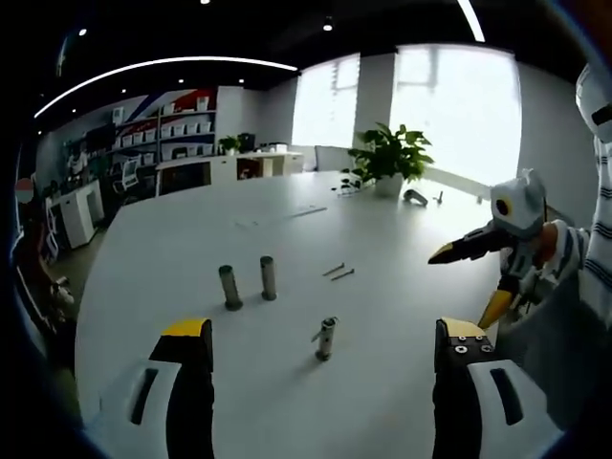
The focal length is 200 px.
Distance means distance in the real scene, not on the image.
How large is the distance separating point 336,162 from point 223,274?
1.749 m

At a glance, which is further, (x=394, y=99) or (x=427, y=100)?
(x=394, y=99)

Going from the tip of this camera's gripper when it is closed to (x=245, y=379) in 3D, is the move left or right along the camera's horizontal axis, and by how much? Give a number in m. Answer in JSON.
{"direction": "left", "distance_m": 0.084}

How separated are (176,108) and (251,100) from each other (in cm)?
207.1

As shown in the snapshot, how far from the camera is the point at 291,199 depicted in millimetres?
744

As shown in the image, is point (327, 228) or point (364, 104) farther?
point (364, 104)

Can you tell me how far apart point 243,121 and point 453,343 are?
18.803ft

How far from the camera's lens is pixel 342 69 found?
268.5 cm

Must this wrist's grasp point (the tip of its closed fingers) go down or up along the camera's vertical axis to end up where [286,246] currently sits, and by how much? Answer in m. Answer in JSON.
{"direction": "up", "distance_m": 0.033}

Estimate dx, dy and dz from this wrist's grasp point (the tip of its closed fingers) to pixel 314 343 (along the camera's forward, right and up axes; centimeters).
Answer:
(10.5, -1.1, -7.4)

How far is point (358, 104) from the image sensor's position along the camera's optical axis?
102.30 inches

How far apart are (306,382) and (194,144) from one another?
524.7 centimetres

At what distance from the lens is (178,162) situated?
240.9cm

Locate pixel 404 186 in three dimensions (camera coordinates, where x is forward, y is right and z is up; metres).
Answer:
(1.211, 0.546, 0.306)

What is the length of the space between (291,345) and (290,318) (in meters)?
0.044

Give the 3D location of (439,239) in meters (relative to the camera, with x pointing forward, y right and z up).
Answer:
(0.529, 0.352, -0.016)

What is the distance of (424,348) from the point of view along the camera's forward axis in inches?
8.31

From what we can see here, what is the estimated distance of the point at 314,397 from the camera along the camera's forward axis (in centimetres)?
15.6

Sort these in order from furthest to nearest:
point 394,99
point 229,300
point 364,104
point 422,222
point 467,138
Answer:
point 364,104 > point 394,99 > point 467,138 > point 422,222 > point 229,300

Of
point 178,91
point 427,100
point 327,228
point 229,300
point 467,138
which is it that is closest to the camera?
point 229,300

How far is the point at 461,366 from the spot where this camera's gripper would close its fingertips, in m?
0.082

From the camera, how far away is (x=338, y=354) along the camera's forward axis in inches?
8.24

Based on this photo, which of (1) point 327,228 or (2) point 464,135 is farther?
(2) point 464,135

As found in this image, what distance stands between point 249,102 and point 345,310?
19.057 feet

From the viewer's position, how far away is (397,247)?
465 millimetres

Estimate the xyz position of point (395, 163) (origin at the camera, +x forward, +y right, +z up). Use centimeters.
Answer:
(74.3, 30.1, 28.2)

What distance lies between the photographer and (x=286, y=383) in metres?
0.168
